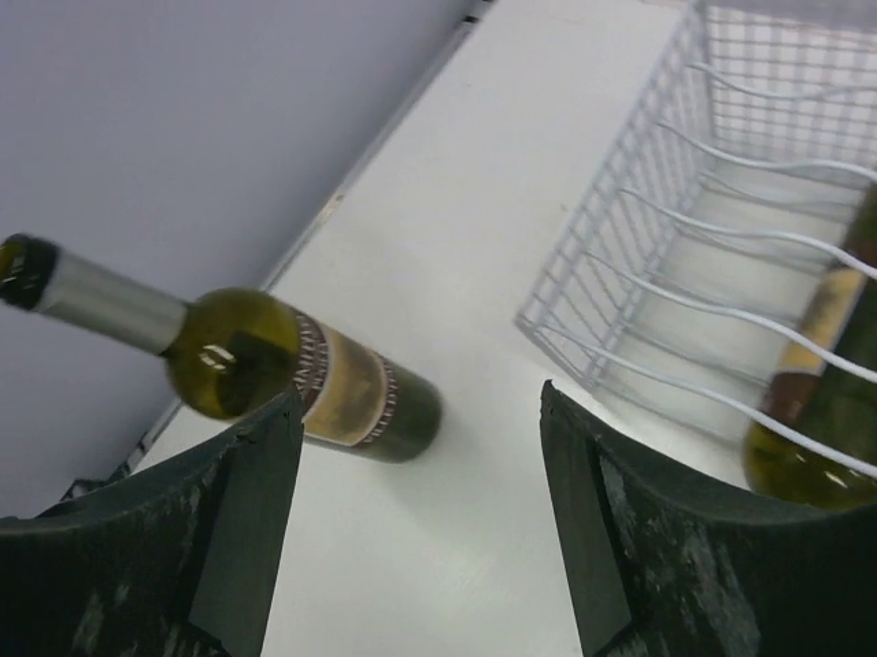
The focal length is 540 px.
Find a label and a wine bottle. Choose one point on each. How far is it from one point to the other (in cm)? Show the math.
Label: at (348, 389), depth ~ 31.4 cm
Wine bottle: at (233, 348), depth ~ 25.7 cm
Offset in the image plane ~ 5.2 cm
Depth offset = 31.4 - 25.7 = 5.7 cm
Straight-line distance = sqrt(offset in the image plane**2 + depth offset**2) = sqrt(5.2**2 + 5.7**2) = 7.7 cm
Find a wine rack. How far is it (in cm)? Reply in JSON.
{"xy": [674, 286], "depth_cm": 37.3}
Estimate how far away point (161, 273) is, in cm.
54.3
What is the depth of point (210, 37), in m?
0.463
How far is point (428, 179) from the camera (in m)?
0.517
